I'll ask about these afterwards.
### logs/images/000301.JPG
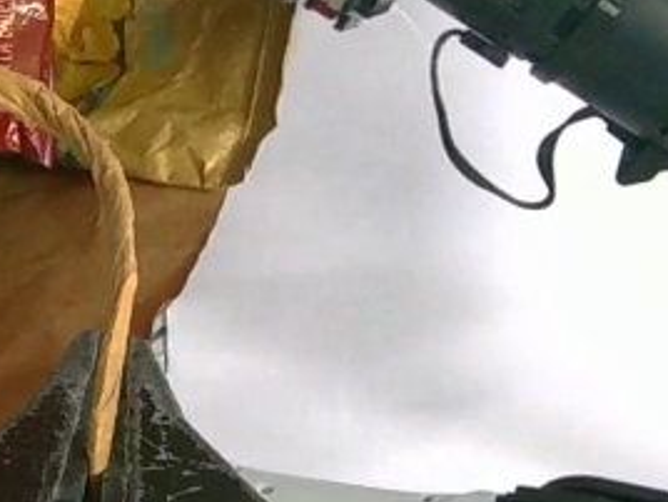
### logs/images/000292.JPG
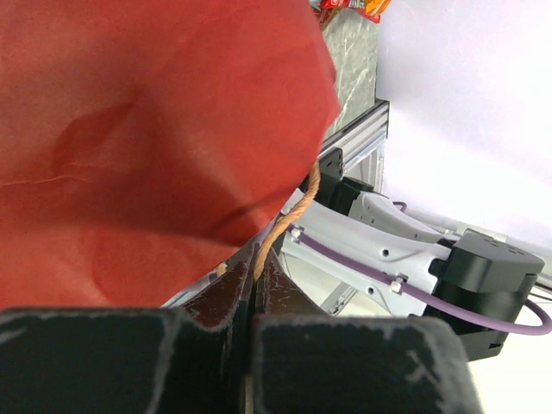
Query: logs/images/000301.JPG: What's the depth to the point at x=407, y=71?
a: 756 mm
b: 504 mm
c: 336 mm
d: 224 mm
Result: a
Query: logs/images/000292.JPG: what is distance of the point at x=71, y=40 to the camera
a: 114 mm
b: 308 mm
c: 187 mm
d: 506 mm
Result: a
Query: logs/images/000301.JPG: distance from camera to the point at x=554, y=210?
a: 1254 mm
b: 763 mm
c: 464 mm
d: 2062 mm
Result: b
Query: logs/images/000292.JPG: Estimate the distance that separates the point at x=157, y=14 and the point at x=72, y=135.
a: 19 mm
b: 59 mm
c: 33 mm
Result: b
